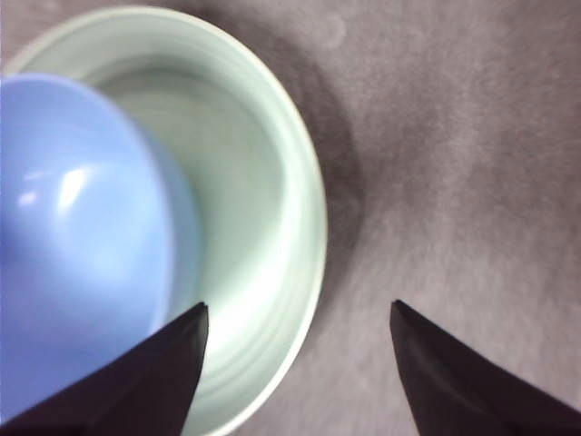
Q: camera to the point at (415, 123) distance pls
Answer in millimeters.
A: 175 millimeters
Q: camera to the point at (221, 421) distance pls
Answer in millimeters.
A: 175 millimeters
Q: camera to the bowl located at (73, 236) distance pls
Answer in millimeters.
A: 219 millimeters
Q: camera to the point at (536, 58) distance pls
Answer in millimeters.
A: 162 millimeters
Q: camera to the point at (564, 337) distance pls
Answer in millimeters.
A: 158 millimeters
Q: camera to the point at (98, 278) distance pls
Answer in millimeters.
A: 216 millimeters
